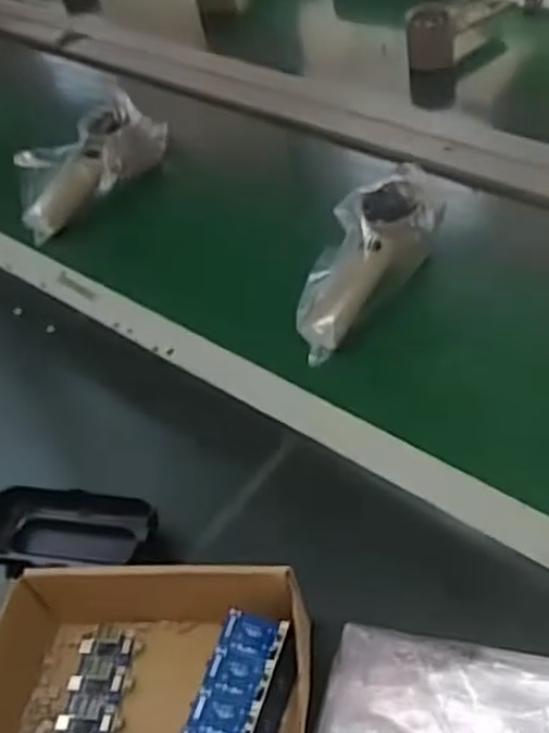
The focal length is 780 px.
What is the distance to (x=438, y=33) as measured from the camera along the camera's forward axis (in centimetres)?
93.8

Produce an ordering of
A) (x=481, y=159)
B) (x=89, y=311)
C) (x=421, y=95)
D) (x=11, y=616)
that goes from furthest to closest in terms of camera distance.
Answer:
(x=421, y=95)
(x=481, y=159)
(x=89, y=311)
(x=11, y=616)

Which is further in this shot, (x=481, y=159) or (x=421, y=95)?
(x=421, y=95)

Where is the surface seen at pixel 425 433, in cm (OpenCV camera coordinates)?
(11.0, 4.9, 55.0)

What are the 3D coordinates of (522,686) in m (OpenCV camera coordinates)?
(0.126, 0.164, 0.376)

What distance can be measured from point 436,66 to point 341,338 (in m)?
0.52

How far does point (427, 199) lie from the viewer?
24.93 inches

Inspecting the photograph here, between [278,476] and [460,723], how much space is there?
0.676 feet

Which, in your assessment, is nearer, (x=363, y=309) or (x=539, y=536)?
(x=539, y=536)

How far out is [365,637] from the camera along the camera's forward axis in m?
0.42

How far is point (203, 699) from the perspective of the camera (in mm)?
390

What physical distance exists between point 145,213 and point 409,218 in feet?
0.96

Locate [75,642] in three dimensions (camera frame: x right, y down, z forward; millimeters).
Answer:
(-115, 164, 476)

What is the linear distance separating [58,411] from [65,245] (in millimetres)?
163

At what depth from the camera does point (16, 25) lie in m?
1.27

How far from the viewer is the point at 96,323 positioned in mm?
683

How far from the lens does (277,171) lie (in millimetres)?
798

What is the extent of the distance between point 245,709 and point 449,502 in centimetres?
18.0

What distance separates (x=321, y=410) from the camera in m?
0.56

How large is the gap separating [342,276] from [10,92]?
79.1cm

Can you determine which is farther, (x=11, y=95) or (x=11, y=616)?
(x=11, y=95)

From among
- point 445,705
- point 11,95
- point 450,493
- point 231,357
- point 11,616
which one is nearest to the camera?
point 445,705

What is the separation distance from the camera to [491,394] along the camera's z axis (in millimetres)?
557
